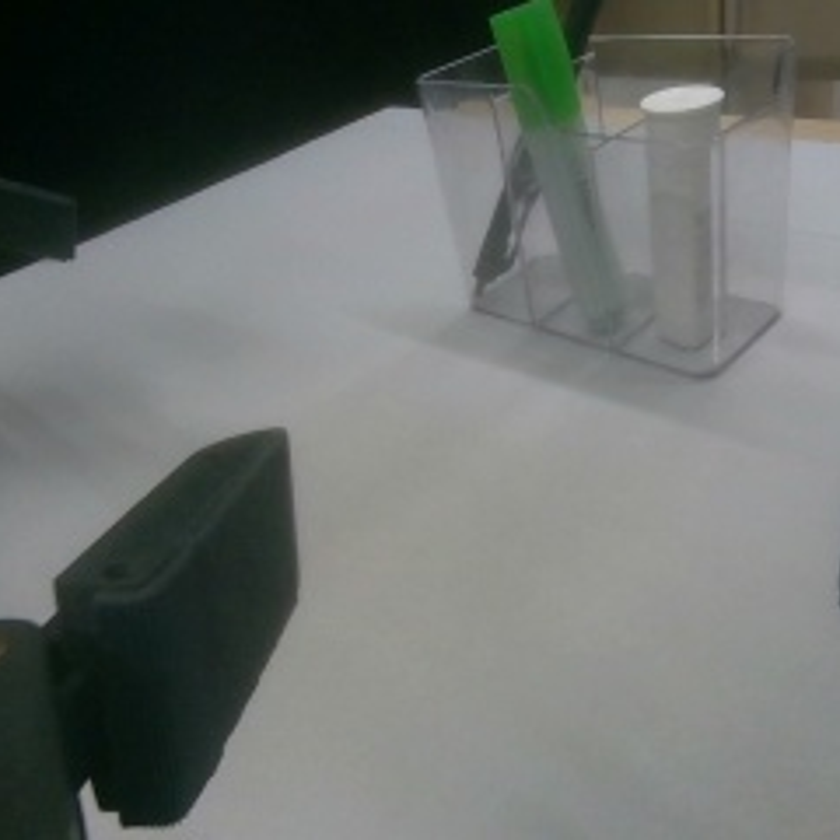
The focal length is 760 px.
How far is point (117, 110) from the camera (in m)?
0.74
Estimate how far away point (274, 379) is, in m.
0.33
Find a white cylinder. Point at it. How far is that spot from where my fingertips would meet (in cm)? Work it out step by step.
Where the fingertips would meet: at (559, 464), depth ≈ 11.2 cm
White cylinder: at (684, 110), depth ≈ 23.8 cm
Ahead = object depth - fingertip depth = 23.8 - 11.2 = 12.6 cm
Right of the fingertips ≈ 4.9 cm
Down from the fingertips ≈ -10.4 cm
Distance = √(ahead² + right² + down²) = √(12.6² + 4.9² + (-10.4)²) = 17.1 cm
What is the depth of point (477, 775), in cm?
17.2
